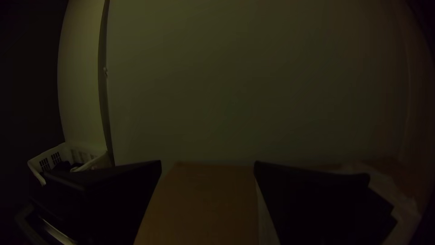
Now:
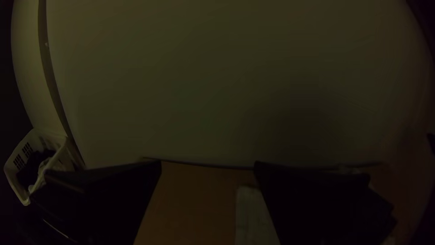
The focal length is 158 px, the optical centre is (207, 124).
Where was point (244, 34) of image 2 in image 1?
[250, 65]
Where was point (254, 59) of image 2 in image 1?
[258, 80]
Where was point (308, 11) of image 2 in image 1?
[286, 45]
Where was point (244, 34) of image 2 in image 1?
[250, 66]
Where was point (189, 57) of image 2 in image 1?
[219, 81]
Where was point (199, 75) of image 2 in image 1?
[225, 92]
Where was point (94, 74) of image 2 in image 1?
[151, 90]
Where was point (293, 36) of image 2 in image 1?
[279, 62]
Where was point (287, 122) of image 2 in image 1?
[287, 122]
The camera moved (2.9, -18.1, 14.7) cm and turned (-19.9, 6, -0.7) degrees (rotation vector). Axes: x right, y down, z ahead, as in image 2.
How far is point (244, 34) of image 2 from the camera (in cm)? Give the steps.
Match in image 1: (250, 66)
Lens distortion: too large to triangulate
Depth ≈ 26.1 cm
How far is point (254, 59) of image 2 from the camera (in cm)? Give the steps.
Match in image 1: (258, 80)
Lens distortion: too large to triangulate
Depth ≈ 28.9 cm
